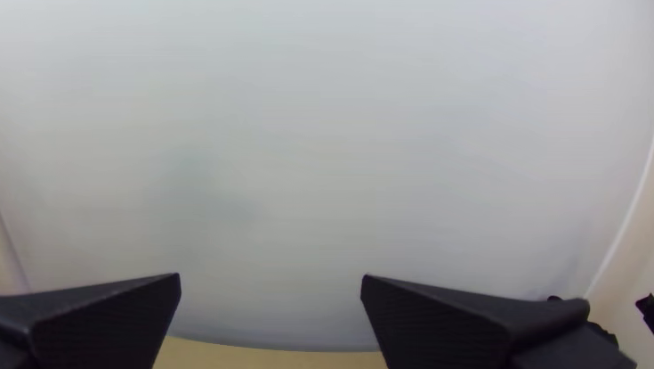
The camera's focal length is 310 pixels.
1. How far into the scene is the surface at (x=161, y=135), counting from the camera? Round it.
Depth: 41 centimetres.
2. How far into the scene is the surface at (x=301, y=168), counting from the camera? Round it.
Depth: 47 centimetres.
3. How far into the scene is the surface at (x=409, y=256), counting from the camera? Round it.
Depth: 58 centimetres.
